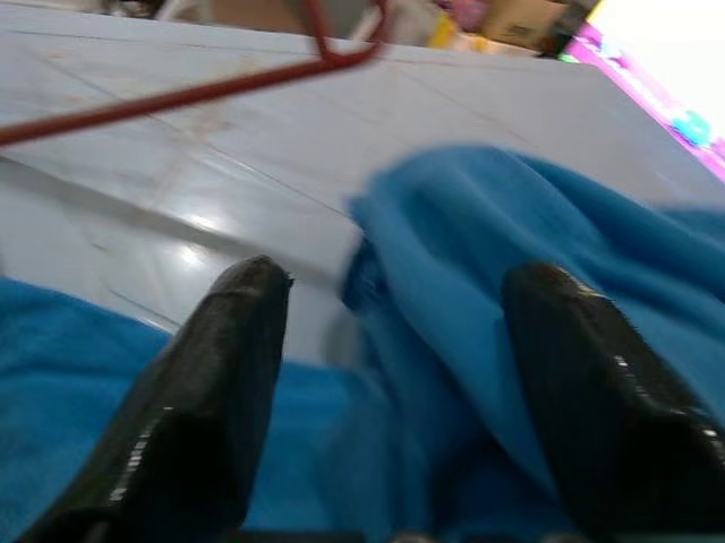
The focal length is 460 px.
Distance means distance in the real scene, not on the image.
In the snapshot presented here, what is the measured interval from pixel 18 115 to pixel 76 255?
0.09m

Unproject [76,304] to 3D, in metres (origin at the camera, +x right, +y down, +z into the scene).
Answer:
(-0.108, 0.013, 0.174)

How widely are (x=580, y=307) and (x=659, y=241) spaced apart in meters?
0.07

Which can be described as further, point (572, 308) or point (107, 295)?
point (107, 295)

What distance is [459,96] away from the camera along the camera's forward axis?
1.428 ft

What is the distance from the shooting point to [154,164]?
246 millimetres

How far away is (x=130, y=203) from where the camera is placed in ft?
0.74

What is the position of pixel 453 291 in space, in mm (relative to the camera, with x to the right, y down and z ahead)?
(21, 5, 108)

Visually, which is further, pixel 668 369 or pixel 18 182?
pixel 18 182

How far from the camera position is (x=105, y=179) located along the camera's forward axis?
22.7cm

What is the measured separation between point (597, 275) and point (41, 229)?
0.21 meters

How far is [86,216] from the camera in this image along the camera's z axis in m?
0.21

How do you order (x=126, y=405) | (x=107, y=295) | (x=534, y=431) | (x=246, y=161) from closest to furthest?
(x=126, y=405) < (x=534, y=431) < (x=107, y=295) < (x=246, y=161)

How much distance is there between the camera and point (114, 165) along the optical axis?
235mm

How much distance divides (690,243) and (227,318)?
0.392 feet

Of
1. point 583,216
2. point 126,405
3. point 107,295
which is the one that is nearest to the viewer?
point 126,405

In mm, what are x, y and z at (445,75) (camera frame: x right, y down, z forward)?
(82, -193, 454)

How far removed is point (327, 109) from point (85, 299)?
224 millimetres

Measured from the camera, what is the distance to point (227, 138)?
28.1cm

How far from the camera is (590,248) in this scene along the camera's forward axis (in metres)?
0.13

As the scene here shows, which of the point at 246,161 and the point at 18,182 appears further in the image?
the point at 246,161

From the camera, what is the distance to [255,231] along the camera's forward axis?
24.5 centimetres
